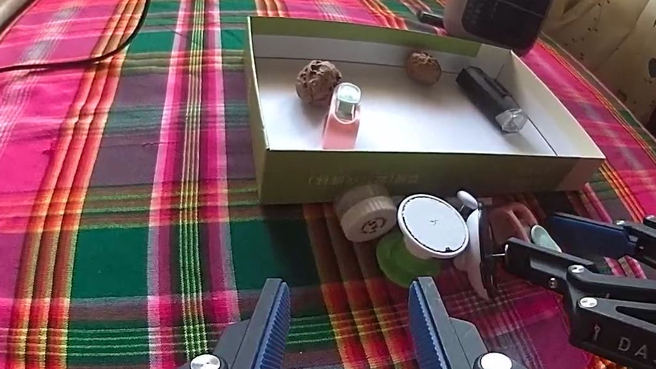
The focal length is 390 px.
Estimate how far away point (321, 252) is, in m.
0.18
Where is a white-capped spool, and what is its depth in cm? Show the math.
Pixel: (367, 214)
Endpoints: (339, 223), (392, 202)
Apparent span = sqrt((392 - 339)^2 + (223 - 202)^2) = 57 px
True span ≈ 2.6 cm
Distance = focal length * true span / apparent span = 390 * 2.6 / 57 = 17.8 cm
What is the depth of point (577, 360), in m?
0.17
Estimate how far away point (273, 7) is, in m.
0.35
